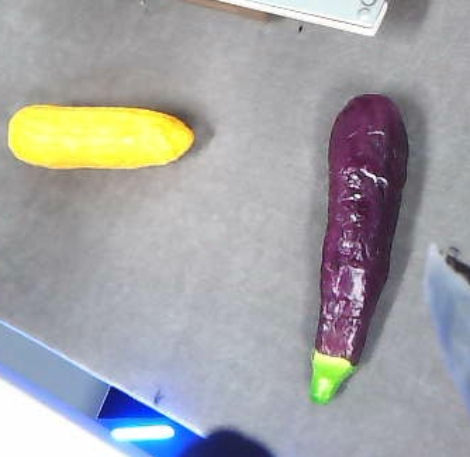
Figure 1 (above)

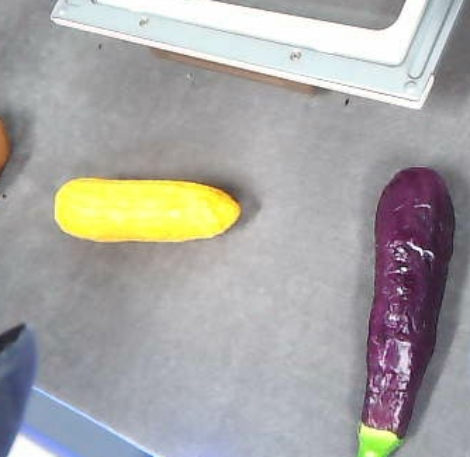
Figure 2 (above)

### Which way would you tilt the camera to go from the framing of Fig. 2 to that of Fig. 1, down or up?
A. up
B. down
B

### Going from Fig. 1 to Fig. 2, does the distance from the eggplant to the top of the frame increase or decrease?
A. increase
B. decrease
A

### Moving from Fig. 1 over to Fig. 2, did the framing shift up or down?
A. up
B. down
A

